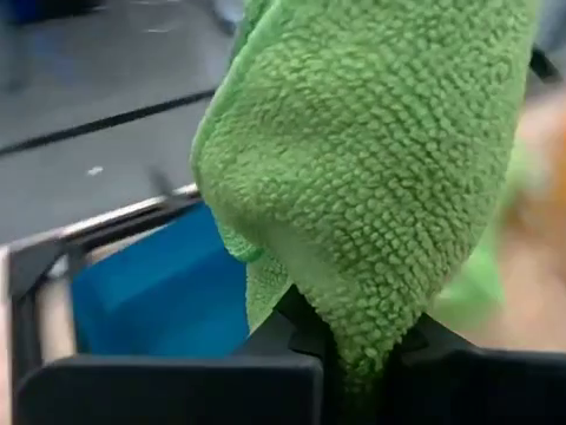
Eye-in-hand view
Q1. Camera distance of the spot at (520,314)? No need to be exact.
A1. about 40 centimeters

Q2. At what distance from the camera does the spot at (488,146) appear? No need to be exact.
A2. about 7 centimeters

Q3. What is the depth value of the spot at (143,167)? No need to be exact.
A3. about 172 centimeters

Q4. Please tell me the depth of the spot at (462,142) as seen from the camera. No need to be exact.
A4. about 7 centimeters

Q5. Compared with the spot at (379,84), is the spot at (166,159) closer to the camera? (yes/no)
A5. no

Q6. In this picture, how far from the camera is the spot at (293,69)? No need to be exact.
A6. about 8 centimeters

